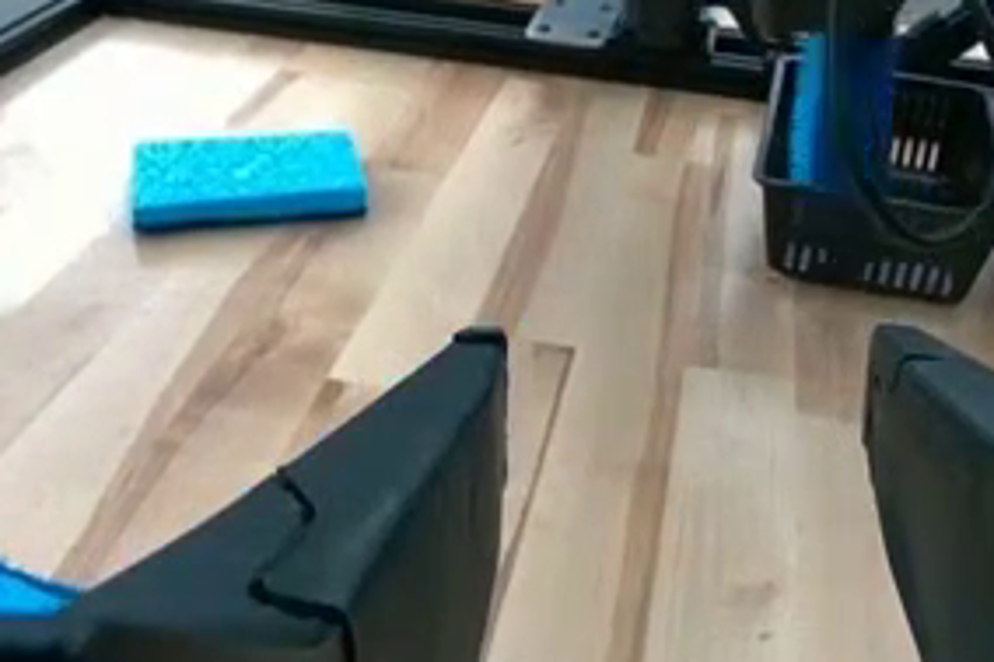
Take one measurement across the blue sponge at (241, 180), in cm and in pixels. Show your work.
True size ≈ 10.2 cm
Edges: (135, 187), (362, 173)
Apparent size = √((362 - 135)² + (187 - 173)²) = 227 px
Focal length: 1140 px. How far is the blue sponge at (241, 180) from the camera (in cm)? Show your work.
Distance = focal length × true size / apparent size = 1140 × 10.2 / 227 = 51.2 cm
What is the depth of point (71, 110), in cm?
60.7
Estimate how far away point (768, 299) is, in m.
0.498
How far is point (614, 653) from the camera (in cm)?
32.5
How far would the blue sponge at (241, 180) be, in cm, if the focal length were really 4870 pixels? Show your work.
Distance = focal length × true size / apparent size = 4870 × 10.2 / 227 = 218.8 cm
